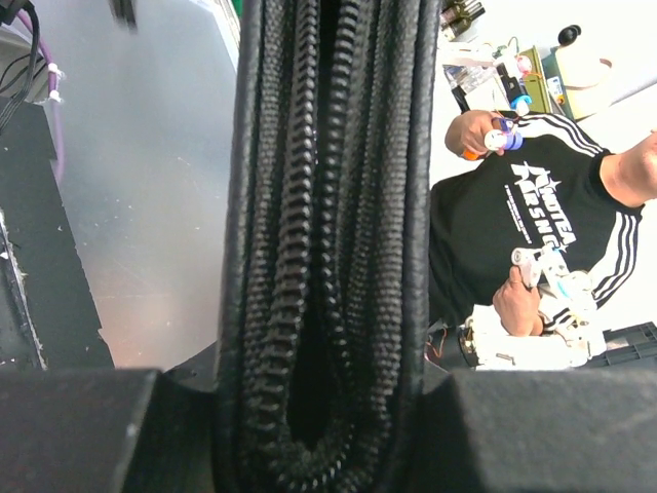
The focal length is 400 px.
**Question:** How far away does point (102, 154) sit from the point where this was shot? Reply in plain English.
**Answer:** From the lens, point (102, 154) is about 45.1 cm away.

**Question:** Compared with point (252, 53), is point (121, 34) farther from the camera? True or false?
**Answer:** true

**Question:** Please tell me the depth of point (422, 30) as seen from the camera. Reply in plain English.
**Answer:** The z-distance from the camera to point (422, 30) is 7.0 cm.

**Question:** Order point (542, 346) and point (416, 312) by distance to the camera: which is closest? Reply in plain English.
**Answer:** When point (542, 346) and point (416, 312) are compared by distance to the camera, the closer is point (416, 312).

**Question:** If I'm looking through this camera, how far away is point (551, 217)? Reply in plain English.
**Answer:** The camera sees point (551, 217) at a depth of 96.9 cm.

